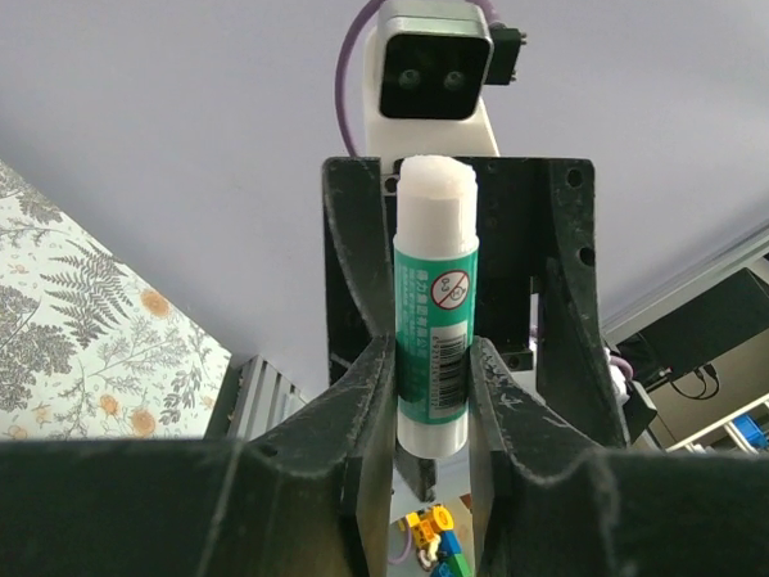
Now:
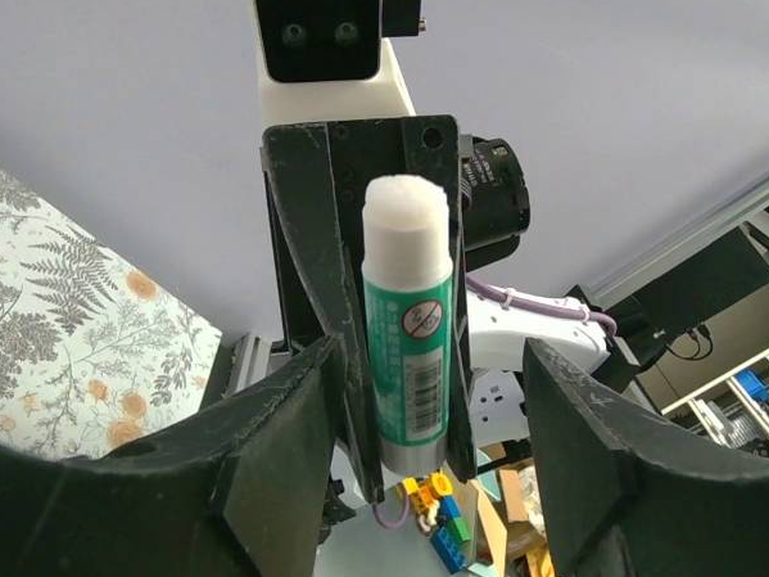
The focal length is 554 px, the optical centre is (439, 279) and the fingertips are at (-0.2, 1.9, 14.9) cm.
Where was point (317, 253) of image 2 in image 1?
[369, 276]
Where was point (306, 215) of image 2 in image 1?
[360, 239]
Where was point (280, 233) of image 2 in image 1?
[333, 253]
